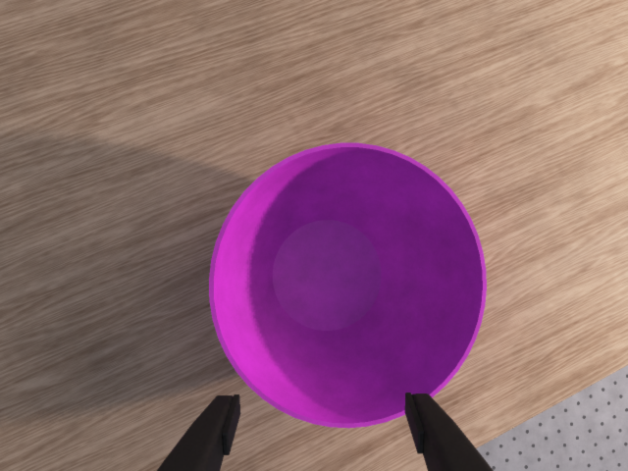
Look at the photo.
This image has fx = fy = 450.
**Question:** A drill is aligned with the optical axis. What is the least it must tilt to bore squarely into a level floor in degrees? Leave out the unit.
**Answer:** 9

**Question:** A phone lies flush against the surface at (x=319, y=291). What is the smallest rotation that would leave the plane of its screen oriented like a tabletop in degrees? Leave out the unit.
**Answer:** 0

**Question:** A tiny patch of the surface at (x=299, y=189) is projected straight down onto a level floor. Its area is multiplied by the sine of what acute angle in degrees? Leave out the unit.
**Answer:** 29

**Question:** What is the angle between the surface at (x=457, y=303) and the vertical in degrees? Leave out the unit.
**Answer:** 12

